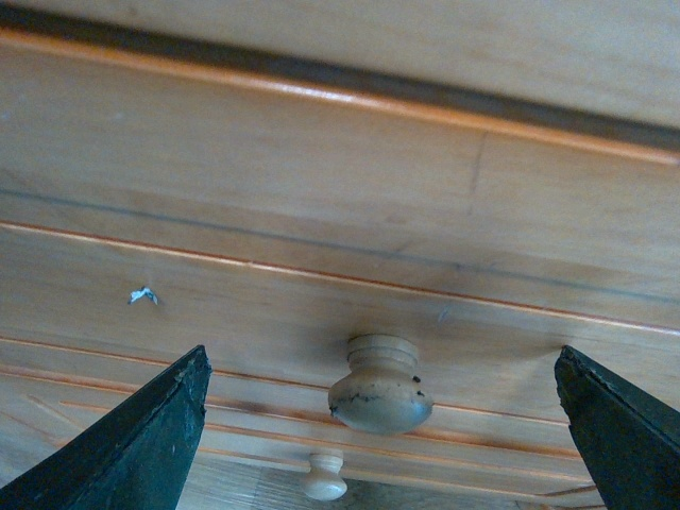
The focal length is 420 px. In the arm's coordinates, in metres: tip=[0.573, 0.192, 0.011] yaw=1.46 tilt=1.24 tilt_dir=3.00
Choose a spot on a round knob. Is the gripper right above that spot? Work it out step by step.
Round knob: at (381, 386)
Spot straight below the gripper: (373, 354)
Offset right in the image ≈ 0.001 m
Offset up in the image ≈ -0.010 m
Image right, in the arm's axes = (cos(yaw), sin(yaw)) = (cos(1.46), sin(1.46)) = (0.111, 0.994)
Image up, in the arm's axes = (-sin(yaw), cos(yaw)) = (-0.994, 0.111)
Move = offset right × image right + offset up × image up = 0.001 × (0.111, 0.994) + (-0.010) × (-0.994, 0.111) = (0.010, 0.000) m
Goal = tip + move = (0.573, 0.192) + (0.010, 0.000) = (0.583, 0.192) m
Length of the move = √(0.010² + 0.000²) = 0.010 m
Lined up (within 0.02 m)? 0.010 < 0.02, so yes
